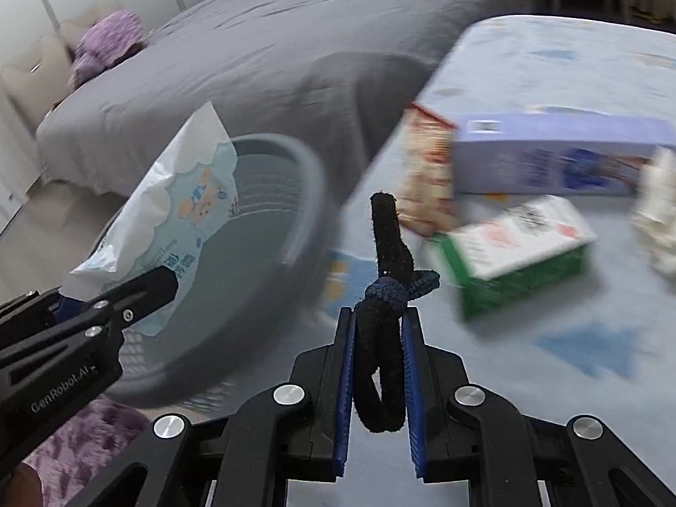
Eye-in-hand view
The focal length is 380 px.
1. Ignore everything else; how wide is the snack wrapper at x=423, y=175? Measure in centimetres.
Approximately 2.9 centimetres
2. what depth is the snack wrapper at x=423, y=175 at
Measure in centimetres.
Approximately 23.2 centimetres
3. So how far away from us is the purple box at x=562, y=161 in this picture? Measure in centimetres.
Approximately 21.7 centimetres
